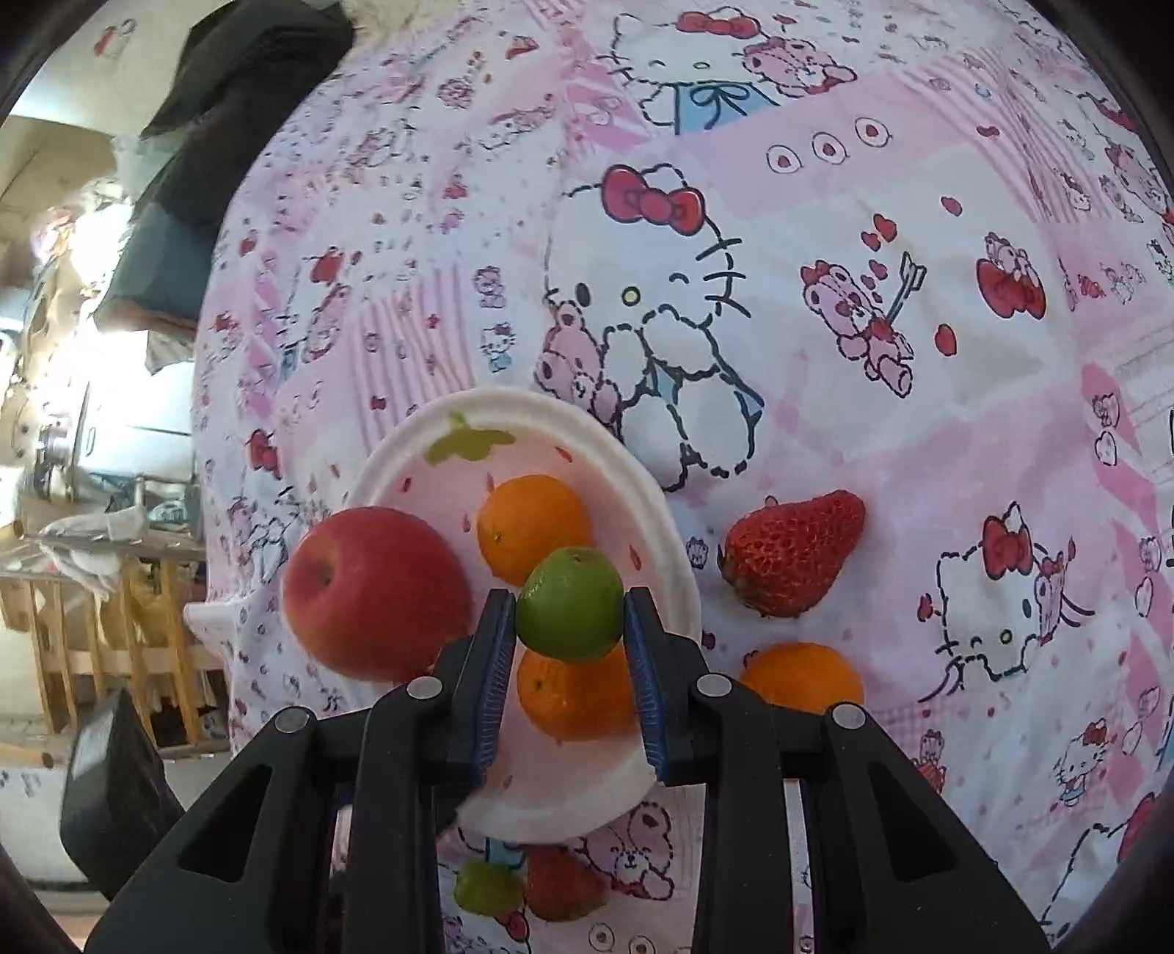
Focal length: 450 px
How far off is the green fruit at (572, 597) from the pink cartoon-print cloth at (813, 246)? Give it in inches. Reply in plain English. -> Looks like 5.5 inches.
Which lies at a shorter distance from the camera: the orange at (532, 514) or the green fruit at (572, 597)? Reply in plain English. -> The green fruit is closer to the camera.
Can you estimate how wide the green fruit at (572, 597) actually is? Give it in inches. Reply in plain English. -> Just about 1.1 inches.
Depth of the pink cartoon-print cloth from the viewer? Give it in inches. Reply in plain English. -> Depth: 4.8 inches.
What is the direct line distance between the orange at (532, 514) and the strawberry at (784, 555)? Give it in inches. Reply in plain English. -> Looks like 3.4 inches.
